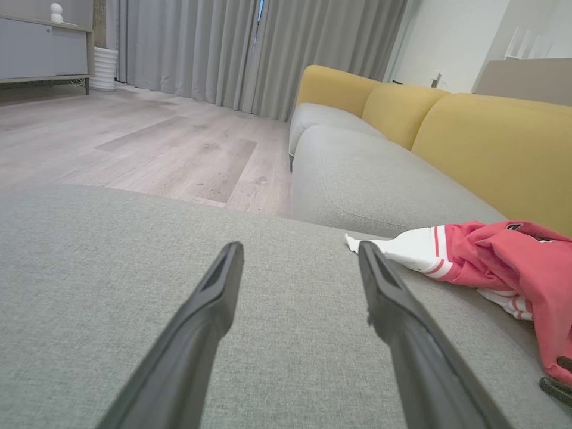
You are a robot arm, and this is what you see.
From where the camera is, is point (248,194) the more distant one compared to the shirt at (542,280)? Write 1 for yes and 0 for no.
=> 1
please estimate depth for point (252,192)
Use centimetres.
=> 139.4 centimetres.
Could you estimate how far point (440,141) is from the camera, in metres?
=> 1.312 metres.
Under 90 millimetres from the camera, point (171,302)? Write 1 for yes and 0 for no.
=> 0
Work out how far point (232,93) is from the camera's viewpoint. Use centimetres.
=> 341.4 centimetres.
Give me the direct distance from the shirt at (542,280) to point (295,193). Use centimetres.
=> 79.4 centimetres.
